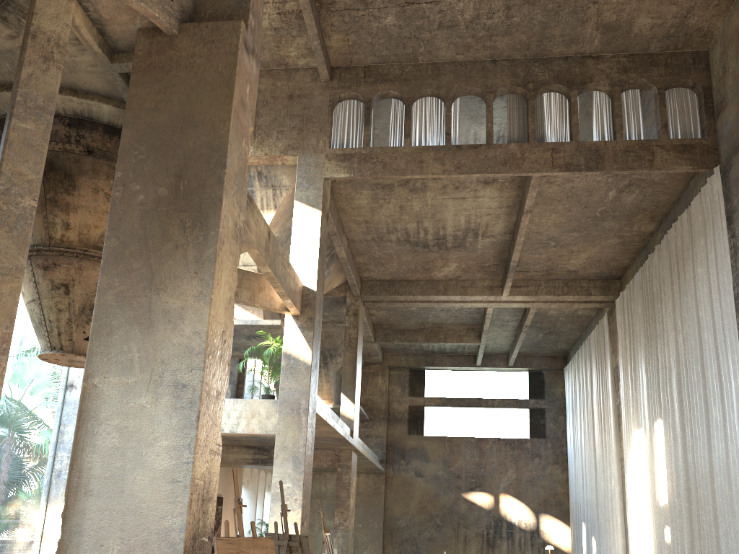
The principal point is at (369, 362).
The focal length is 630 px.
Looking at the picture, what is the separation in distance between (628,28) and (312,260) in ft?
25.9

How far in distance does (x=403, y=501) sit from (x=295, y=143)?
718 inches

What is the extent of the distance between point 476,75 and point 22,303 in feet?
159

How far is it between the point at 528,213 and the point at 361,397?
1577cm

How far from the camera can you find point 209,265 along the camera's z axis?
5.66 metres

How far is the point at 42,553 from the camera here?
1219cm

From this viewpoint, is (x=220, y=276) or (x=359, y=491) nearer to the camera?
(x=220, y=276)

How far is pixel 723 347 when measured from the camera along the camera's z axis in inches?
471

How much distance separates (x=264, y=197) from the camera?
1448 centimetres

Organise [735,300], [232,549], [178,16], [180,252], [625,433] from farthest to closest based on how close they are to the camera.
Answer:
1. [625,433]
2. [735,300]
3. [178,16]
4. [180,252]
5. [232,549]

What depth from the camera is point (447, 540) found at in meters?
27.4

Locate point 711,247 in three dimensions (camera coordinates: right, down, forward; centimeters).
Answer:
(675, -227, 1253)

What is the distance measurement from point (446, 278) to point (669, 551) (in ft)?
33.0

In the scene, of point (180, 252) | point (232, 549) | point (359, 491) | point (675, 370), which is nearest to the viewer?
point (232, 549)

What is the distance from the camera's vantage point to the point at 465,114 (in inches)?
745

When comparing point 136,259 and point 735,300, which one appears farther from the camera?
point 735,300

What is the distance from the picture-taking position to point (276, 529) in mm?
7132

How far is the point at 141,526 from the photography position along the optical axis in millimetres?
5142

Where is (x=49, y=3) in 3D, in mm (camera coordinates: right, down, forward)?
(-2894, -3252, 5734)

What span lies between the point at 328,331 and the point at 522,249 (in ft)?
30.0

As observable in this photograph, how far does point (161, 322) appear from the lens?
5.57m

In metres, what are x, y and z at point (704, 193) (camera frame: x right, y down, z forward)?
(6.84, -3.45, 12.93)

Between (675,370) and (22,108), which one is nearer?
(22,108)
